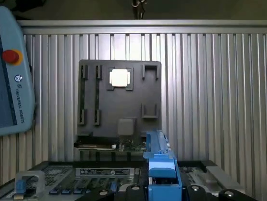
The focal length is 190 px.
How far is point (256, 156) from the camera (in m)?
0.48
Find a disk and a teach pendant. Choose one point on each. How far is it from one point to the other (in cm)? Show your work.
Disk: at (161, 167), depth ≈ 10.9 cm
Teach pendant: at (7, 73), depth ≈ 43.5 cm
Difference across the image ≈ 34.5 cm
Depth difference = 43.5 - 10.9 = 32.6 cm
Straight-line distance = sqrt(difference across the image^2 + depth difference^2) = sqrt(34.5^2 + 32.6^2) = 47.5 cm
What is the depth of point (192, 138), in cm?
47.6
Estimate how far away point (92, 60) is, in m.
0.47
